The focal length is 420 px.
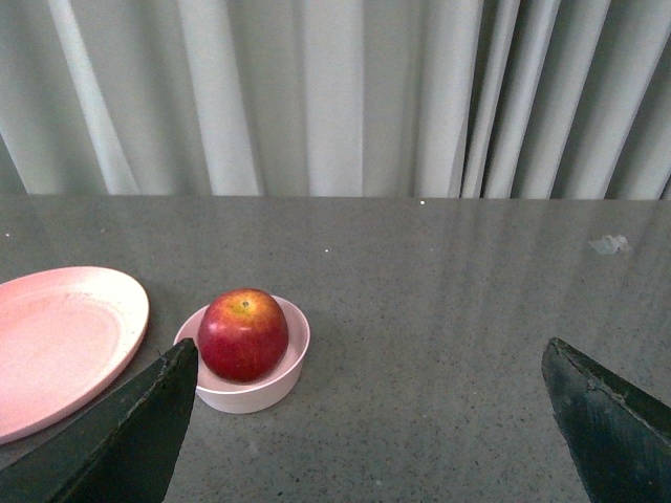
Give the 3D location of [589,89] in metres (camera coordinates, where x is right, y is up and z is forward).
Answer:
(0.374, 0.246, 0.610)

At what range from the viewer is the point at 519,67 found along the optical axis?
1.891 ft

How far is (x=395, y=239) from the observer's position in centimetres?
60.7

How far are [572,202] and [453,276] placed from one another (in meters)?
0.331

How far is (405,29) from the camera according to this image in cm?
57.6

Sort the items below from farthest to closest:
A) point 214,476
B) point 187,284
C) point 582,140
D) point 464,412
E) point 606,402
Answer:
point 582,140, point 187,284, point 464,412, point 214,476, point 606,402

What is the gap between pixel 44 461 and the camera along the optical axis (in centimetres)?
6.2

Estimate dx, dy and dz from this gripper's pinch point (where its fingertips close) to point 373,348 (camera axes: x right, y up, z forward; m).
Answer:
(0.031, -0.071, 0.323)

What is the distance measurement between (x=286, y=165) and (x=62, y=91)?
0.376 meters

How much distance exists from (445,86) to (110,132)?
528mm

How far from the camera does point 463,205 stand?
69.8 cm

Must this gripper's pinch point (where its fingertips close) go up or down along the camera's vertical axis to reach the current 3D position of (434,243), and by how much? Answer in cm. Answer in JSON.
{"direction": "up", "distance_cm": 4.1}

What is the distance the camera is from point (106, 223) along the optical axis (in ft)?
2.134

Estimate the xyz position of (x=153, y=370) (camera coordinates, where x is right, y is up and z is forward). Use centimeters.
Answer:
(-3.8, -2.3, 8.5)

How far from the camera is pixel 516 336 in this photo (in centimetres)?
43.7

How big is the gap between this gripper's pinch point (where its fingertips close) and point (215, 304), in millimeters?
281

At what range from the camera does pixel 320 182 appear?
0.703 metres

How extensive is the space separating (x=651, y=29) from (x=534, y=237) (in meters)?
0.302

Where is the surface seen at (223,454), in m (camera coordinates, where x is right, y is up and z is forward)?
(-0.089, -0.158, 0.330)

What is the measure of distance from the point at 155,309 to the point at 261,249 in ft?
0.538

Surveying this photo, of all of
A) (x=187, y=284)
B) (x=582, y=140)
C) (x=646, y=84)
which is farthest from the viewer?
(x=582, y=140)

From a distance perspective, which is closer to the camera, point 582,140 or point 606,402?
point 606,402

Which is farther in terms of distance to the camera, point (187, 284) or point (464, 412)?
point (187, 284)

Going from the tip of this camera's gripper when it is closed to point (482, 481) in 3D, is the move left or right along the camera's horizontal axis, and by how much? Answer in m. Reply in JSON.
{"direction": "right", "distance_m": 0.103}

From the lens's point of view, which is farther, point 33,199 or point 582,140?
point 33,199

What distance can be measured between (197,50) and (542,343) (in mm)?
590

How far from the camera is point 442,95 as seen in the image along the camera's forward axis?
606 mm
